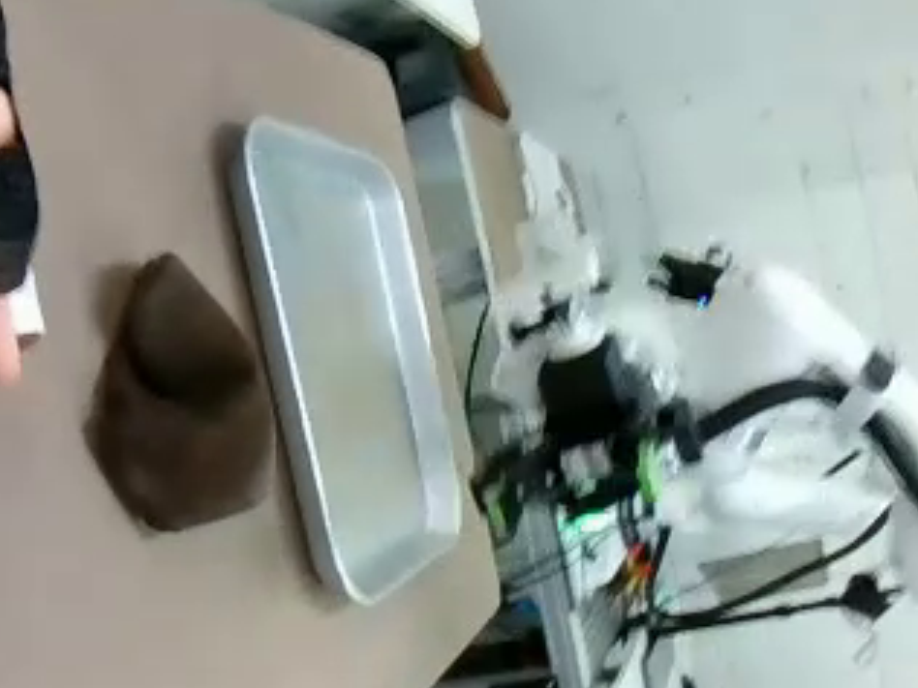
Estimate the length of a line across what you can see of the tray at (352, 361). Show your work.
Real size ≈ 36.7 cm
Opposite edges: (306, 128), (405, 582)
Size in the image = √((405 − 306)² + (582 − 128)²) = 465 px
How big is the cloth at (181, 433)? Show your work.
Real size ≈ 14.6 cm
Opposite edges: (136, 273), (208, 525)
Size in the image = √((208 − 136)² + (525 − 273)²) = 262 px
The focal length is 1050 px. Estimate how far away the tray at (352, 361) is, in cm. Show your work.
Depth = focal length × real size / size in the image = 1050 × 36.7 / 465 = 82.9 cm
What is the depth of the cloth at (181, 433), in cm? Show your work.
Depth = focal length × real size / size in the image = 1050 × 14.6 / 262 = 58.5 cm
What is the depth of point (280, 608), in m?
0.69
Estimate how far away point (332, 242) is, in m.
0.87
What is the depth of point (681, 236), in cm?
333.1
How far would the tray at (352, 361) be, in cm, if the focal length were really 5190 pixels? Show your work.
Depth = focal length × real size / size in the image = 5190 × 36.7 / 465 = 409.6 cm
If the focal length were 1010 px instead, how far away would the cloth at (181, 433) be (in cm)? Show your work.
Depth = focal length × real size / size in the image = 1010 × 14.6 / 262 = 56.3 cm
